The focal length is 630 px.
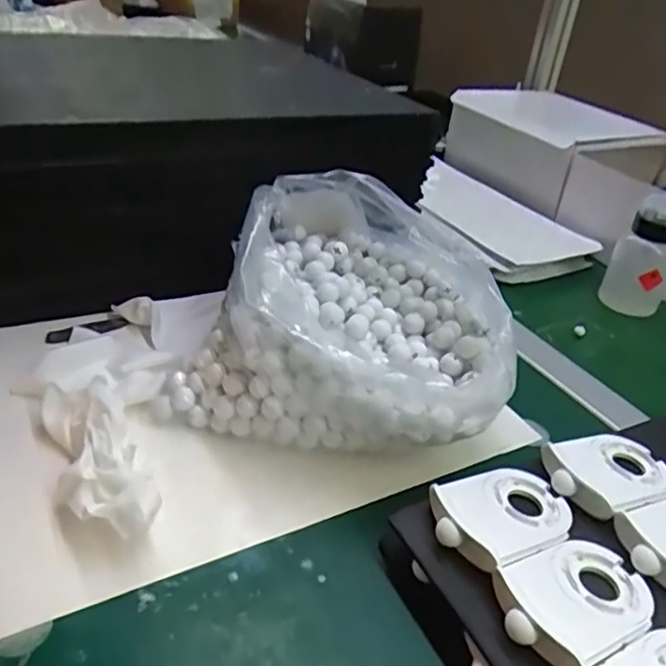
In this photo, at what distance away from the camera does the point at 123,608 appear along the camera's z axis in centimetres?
33.2

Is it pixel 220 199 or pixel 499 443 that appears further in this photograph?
pixel 220 199

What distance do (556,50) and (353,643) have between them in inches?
43.65

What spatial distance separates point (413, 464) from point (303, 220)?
24.4 cm

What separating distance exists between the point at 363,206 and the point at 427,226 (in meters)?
0.086

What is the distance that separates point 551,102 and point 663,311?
0.620 metres

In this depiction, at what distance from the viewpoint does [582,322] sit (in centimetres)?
65.9

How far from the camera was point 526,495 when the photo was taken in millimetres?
386

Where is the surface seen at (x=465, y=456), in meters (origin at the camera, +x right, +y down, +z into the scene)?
(0.094, 0.087, 0.450)

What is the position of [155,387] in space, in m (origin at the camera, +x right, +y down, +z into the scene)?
(-0.129, 0.040, 0.461)

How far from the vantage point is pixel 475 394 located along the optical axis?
388 mm

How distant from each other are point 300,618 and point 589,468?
0.199 m

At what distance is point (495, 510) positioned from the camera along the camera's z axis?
36.2 centimetres

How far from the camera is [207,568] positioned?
0.359 meters

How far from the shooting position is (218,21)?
200.6 centimetres

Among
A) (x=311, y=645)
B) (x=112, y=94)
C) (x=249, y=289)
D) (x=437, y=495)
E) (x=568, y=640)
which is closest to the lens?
(x=568, y=640)

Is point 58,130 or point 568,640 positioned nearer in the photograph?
point 568,640

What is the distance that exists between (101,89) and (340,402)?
14.26 inches

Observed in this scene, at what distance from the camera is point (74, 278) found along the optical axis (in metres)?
0.534

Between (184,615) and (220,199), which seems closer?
(184,615)

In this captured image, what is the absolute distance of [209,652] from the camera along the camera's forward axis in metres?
0.318

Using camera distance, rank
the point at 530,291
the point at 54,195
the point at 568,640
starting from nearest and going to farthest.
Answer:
the point at 568,640 → the point at 54,195 → the point at 530,291

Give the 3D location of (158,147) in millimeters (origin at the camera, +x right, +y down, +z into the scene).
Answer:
(-135, -144, 491)
